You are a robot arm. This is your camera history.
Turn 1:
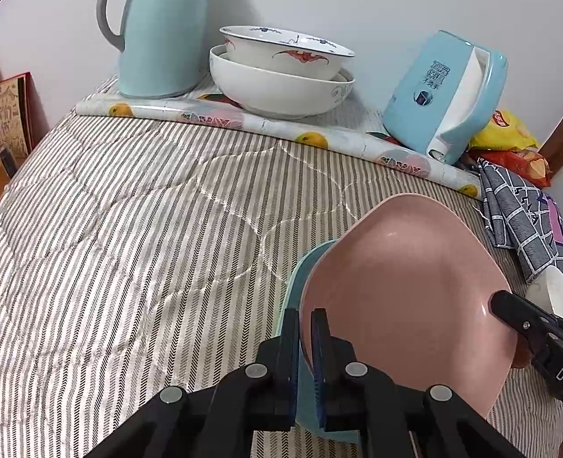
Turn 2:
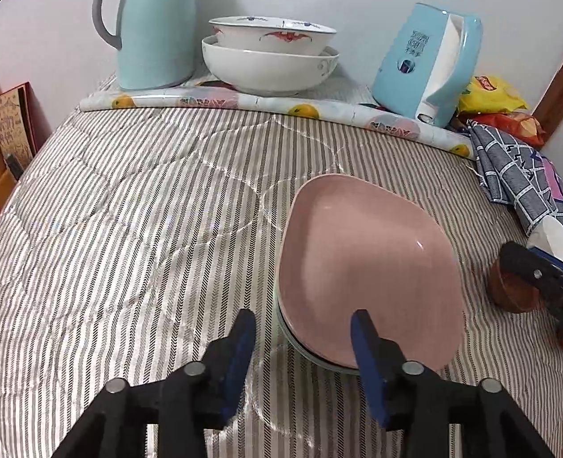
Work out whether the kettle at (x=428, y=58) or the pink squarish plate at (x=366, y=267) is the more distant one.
kettle
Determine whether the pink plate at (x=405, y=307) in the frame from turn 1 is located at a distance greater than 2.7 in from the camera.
Yep.
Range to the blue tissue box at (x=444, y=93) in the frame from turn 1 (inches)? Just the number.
11.4
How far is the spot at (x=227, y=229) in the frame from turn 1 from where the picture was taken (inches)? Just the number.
9.0
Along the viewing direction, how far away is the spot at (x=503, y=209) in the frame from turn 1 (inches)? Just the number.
11.4
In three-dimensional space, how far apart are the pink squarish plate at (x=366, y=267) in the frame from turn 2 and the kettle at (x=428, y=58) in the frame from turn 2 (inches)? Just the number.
12.9
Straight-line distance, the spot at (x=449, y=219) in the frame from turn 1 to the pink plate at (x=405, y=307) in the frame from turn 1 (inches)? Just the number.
2.6
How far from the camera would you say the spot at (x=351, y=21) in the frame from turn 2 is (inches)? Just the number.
14.6
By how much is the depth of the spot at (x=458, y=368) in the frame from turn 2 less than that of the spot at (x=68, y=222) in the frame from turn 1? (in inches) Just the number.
1.1
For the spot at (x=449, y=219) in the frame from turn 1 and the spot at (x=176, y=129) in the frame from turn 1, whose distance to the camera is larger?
spot at (x=176, y=129) in the frame from turn 1
